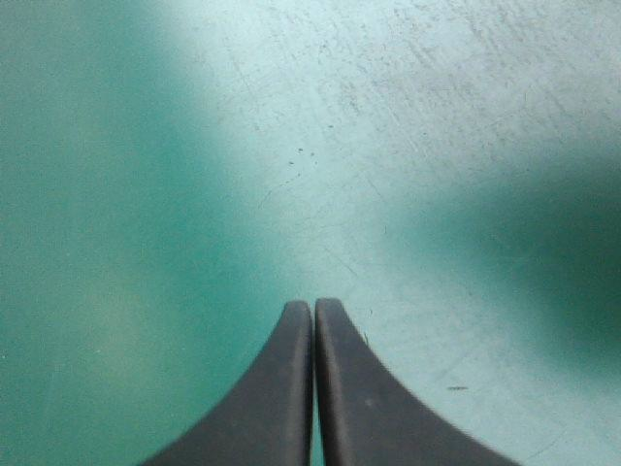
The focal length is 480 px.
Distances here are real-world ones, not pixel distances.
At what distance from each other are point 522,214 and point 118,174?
289 millimetres

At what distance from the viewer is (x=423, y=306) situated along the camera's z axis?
27.0 centimetres

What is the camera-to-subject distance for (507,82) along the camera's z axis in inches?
13.82

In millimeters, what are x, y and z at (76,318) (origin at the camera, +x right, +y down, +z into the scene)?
(-147, 70, 308)

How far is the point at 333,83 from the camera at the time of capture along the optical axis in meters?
0.39

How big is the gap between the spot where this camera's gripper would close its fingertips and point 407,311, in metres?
0.16

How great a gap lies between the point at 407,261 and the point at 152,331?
0.16 metres

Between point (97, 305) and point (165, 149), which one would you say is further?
point (165, 149)

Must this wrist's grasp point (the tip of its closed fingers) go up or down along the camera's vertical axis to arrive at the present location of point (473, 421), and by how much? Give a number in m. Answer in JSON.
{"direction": "down", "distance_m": 0.071}

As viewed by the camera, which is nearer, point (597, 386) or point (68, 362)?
point (597, 386)

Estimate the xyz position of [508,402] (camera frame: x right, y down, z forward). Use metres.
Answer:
(0.098, 0.094, 0.236)

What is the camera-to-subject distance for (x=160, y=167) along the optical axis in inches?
14.52

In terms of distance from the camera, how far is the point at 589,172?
0.974 ft

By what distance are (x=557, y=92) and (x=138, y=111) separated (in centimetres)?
32.6

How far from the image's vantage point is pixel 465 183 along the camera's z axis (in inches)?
12.20

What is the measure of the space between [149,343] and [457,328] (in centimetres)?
17.8

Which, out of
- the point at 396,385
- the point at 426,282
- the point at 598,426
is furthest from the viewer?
the point at 426,282

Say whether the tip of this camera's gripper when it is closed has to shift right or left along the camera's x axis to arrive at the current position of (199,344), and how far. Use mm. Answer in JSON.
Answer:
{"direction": "left", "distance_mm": 65}

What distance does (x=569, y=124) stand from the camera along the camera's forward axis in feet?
1.05

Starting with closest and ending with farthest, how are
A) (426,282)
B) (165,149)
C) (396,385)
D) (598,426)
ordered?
1. (396,385)
2. (598,426)
3. (426,282)
4. (165,149)

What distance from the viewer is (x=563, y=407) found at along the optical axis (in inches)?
9.06

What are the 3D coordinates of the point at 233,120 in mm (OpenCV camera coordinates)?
(-59, -71, 383)

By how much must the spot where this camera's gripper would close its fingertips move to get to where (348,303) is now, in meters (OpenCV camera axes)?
(0.023, 0.023, 0.159)

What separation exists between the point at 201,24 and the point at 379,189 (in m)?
0.27

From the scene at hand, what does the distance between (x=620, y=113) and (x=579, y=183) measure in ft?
0.22

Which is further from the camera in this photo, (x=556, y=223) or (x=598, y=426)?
(x=556, y=223)

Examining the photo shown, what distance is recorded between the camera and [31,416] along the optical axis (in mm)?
278
